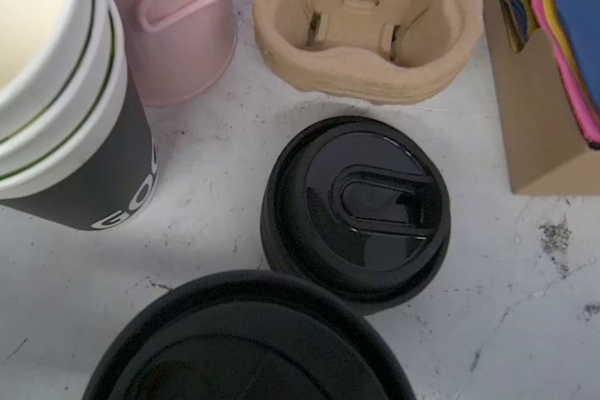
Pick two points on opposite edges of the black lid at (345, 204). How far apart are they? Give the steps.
Actual size ~ 8.5 cm
Edges: (273, 169), (445, 253)
Size in the image = sqrt((445 - 273)**2 + (253 - 169)**2) = 191 px
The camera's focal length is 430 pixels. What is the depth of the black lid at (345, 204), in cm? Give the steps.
Distance from the camera = focal length * actual size / size in the image = 430 * 8.5 / 191 = 19.1 cm
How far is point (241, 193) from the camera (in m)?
0.239
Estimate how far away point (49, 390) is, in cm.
21.5
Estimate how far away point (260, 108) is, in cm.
25.2
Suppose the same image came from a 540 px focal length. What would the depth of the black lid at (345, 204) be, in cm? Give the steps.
Distance from the camera = focal length * actual size / size in the image = 540 * 8.5 / 191 = 24.0 cm
